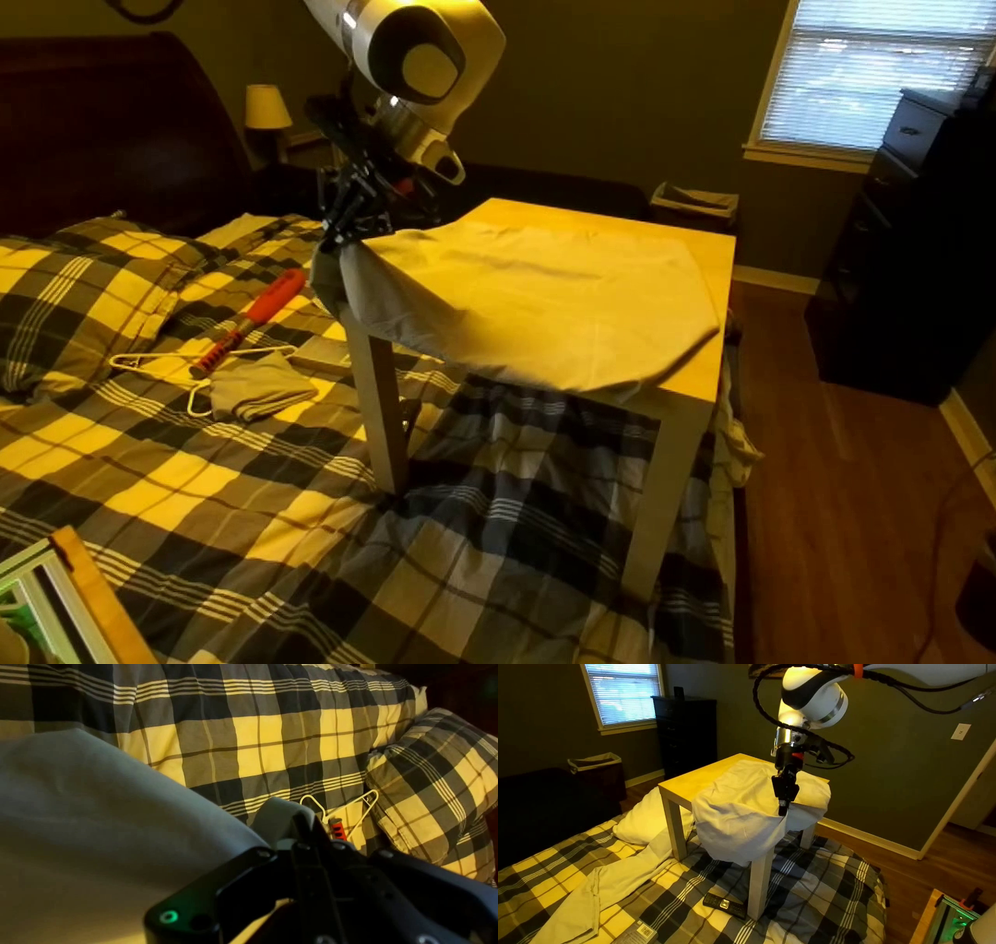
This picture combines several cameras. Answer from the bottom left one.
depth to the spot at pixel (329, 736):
899mm.
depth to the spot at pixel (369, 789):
1007mm.
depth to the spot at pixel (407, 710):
1089mm.
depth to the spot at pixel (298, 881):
96mm.
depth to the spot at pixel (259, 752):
774mm.
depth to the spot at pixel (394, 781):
964mm.
